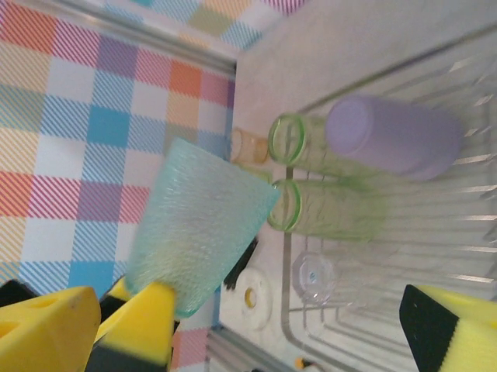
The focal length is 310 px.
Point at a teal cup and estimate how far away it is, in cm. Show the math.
Pixel: (198, 221)
Edges: (166, 283), (229, 163)
Apparent span = sqrt((229 - 166)^2 + (283 - 163)^2) = 136 px
Physical span ≈ 7.8 cm
Depth = focal length * physical span / apparent span = 310 * 7.8 / 136 = 17.8 cm
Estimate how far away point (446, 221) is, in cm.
35.2
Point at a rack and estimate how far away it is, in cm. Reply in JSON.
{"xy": [435, 233], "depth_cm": 36.0}
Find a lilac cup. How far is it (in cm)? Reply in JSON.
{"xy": [396, 136], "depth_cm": 28.3}
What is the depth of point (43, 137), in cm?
62.9
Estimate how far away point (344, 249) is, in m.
0.39
